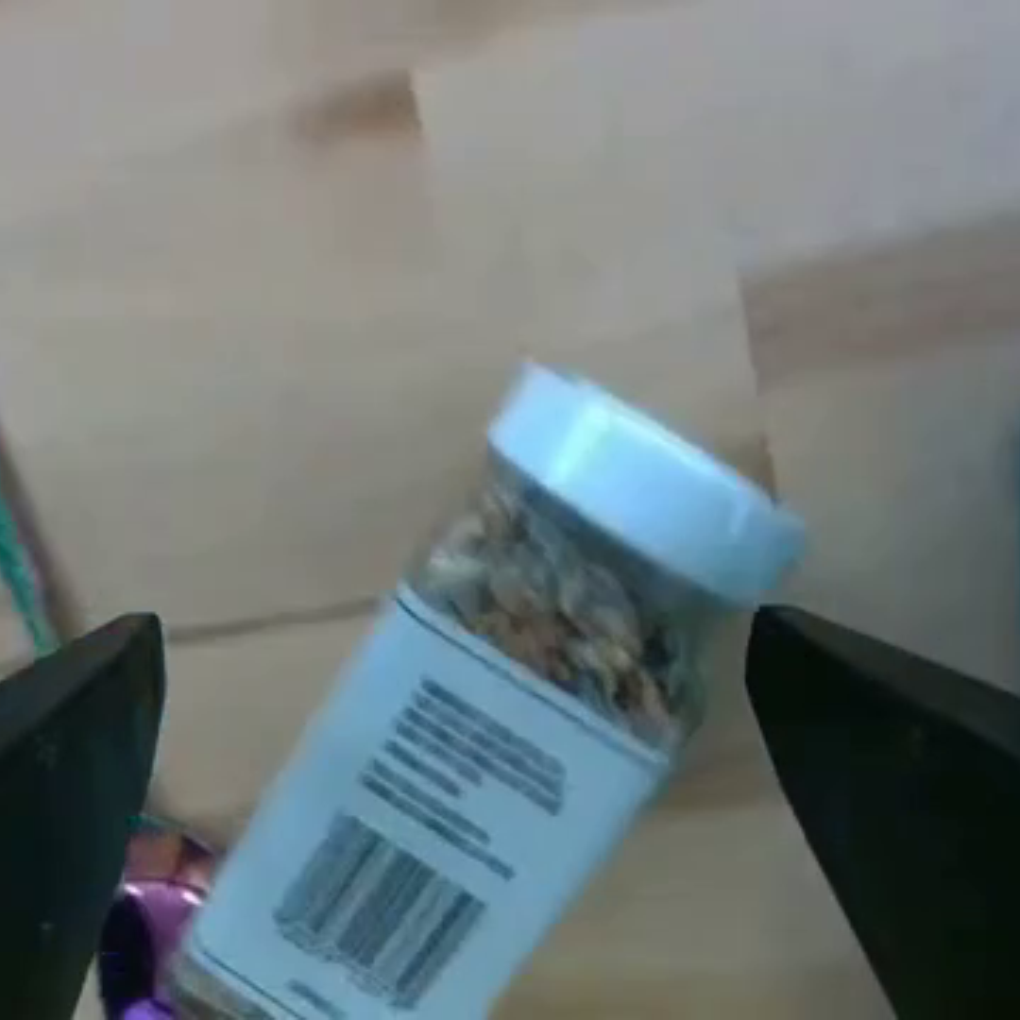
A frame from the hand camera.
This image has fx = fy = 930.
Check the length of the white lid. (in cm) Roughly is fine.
About 4 centimeters.
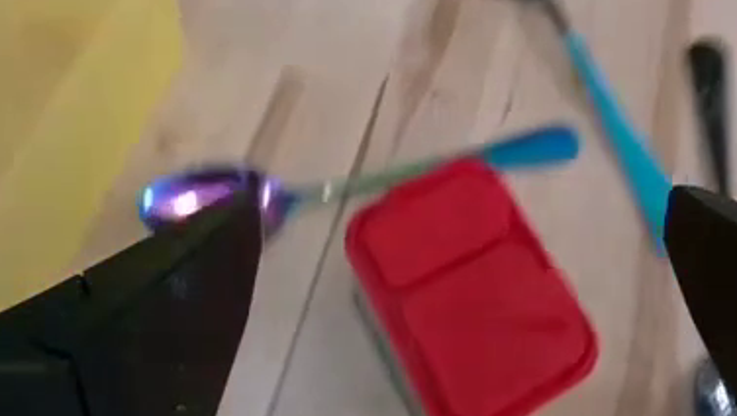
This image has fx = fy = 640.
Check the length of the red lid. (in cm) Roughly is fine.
About 6 centimeters.
